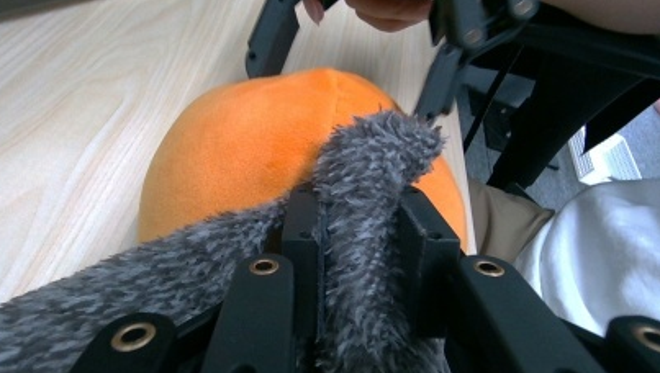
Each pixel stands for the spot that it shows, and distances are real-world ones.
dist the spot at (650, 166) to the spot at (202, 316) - 194.7 centimetres
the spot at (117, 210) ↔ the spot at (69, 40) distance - 13.9 centimetres
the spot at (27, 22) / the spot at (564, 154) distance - 162.5 centimetres
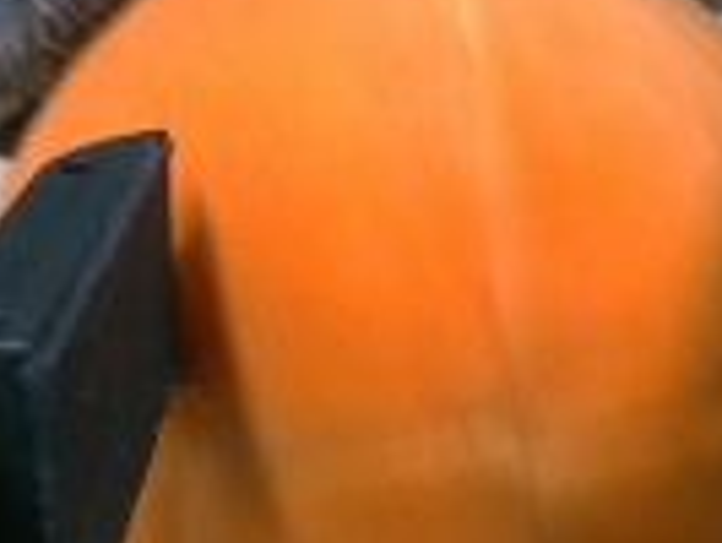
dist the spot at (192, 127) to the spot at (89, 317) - 3.2 centimetres
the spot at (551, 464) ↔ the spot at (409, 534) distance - 1.2 centimetres
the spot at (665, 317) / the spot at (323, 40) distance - 3.7 centimetres
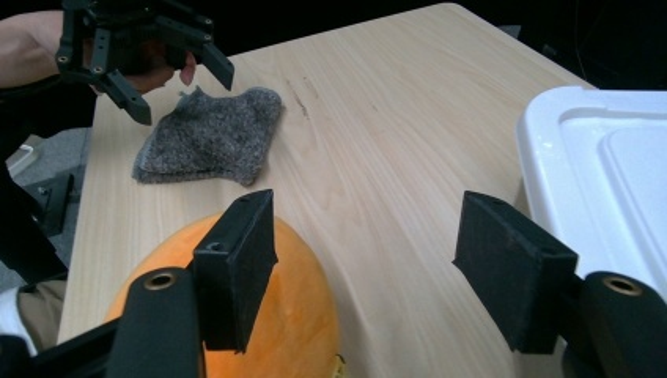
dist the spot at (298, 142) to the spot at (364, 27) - 29.3 centimetres
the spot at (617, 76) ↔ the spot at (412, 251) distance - 161.7 centimetres
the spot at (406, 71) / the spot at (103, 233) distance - 40.9 centimetres
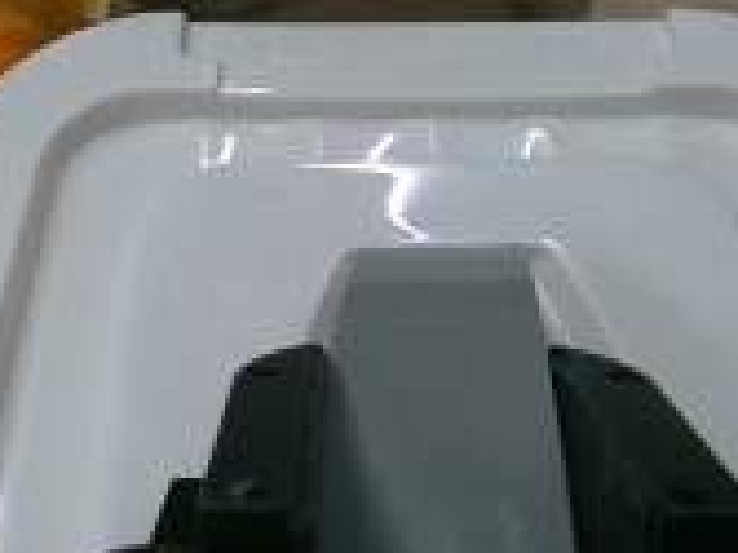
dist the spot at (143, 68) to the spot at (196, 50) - 1.1 centimetres
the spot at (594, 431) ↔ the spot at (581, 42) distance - 12.0 centimetres
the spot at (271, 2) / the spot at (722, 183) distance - 11.0 centimetres
